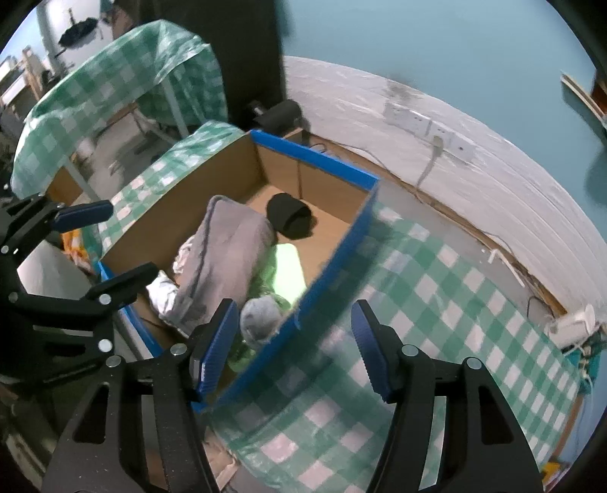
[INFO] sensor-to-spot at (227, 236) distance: 0.293 m
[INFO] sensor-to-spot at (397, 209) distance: 0.817 m
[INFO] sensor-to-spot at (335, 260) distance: 0.233 m
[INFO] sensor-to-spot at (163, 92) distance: 0.519 m
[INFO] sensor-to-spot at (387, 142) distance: 0.774 m
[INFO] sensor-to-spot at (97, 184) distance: 1.100 m
